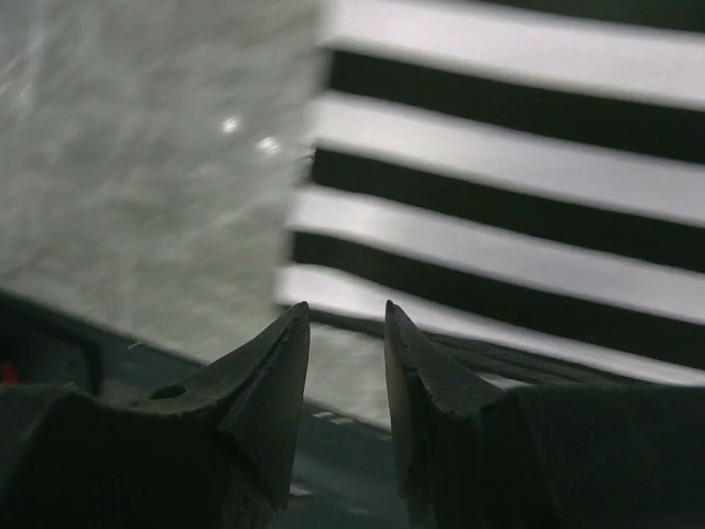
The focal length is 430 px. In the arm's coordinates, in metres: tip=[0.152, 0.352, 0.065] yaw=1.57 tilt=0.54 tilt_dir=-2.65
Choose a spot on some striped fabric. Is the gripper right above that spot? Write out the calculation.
Striped fabric: pixel (505, 184)
Going straight down, the gripper lands at: (383, 258)
Offset right in the picture ~ 0.049 m
Offset up in the picture ~ 0.037 m
Picture right, in the arm's axes = (cos(yaw), sin(yaw)) = (cos(1.57), sin(1.57)) = (0.001, 1.000)
Picture up, in the arm's axes = (-sin(yaw), cos(yaw)) = (-1.000, 0.001)
Move = offset right * picture right + offset up * picture up = 0.049 * (0.001, 1.000) + 0.037 * (-1.000, 0.001) = (-0.037, 0.049) m
New position = tip + move = (0.152, 0.352) + (-0.037, 0.049) = (0.115, 0.401) m
Length of the move = sqrt((-0.037)**2 + 0.049**2) = 0.061 m
Lined up (within 0.02 m)? 0.061 >= 0.02, so no
